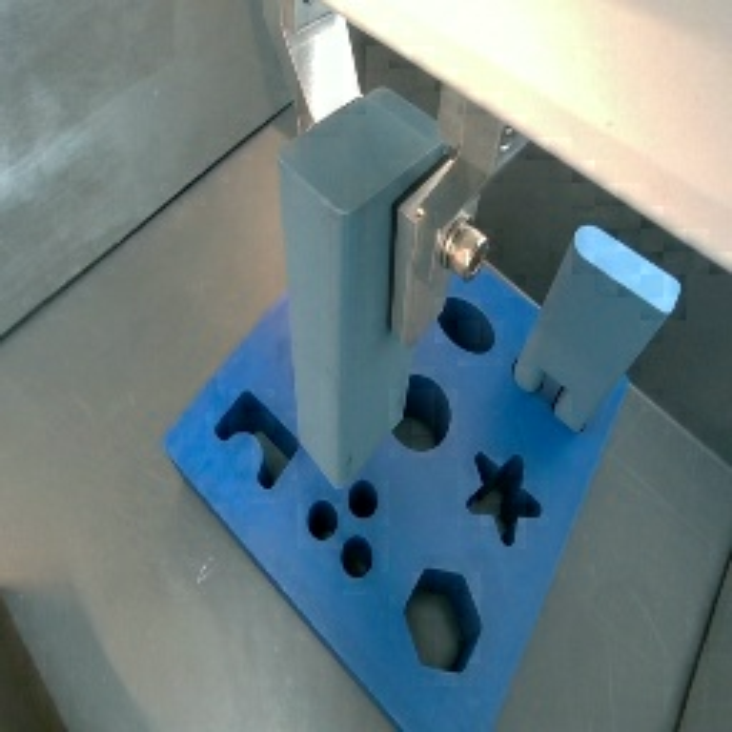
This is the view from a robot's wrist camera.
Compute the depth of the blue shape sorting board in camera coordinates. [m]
0.286 metres
